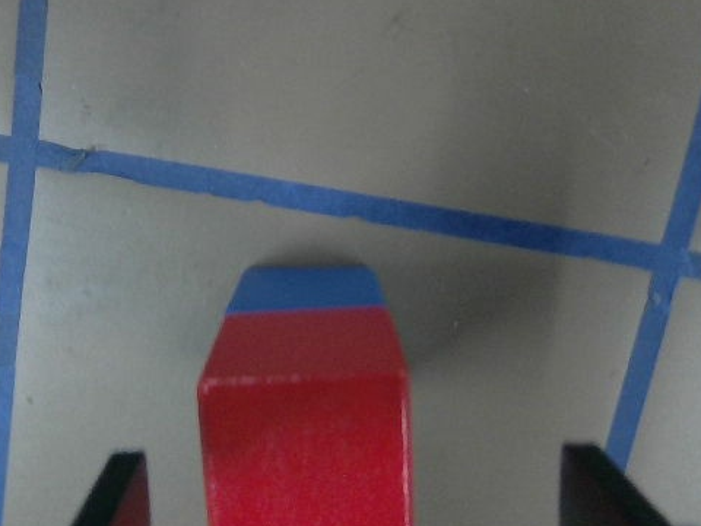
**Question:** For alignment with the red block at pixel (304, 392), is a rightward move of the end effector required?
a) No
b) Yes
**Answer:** a) No

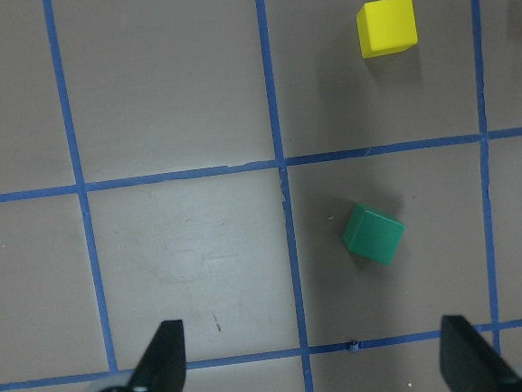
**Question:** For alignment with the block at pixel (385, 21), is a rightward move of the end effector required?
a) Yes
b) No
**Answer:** a) Yes

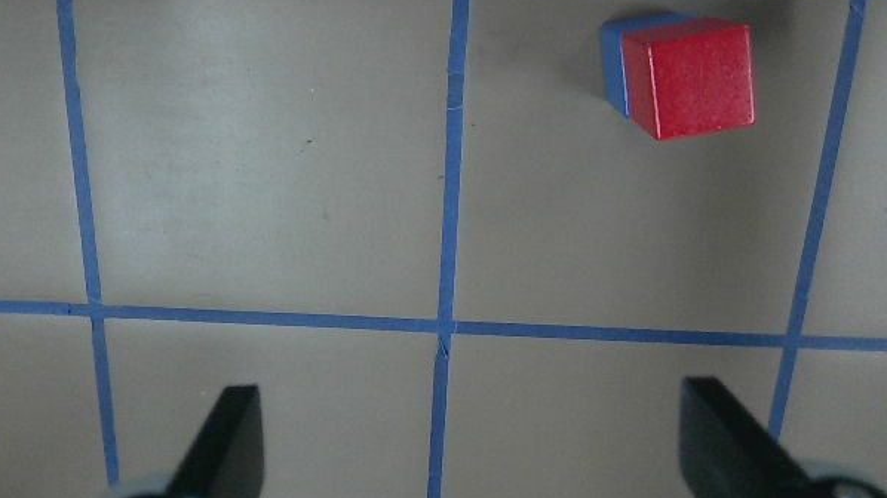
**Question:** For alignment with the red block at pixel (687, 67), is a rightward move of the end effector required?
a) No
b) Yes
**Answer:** b) Yes

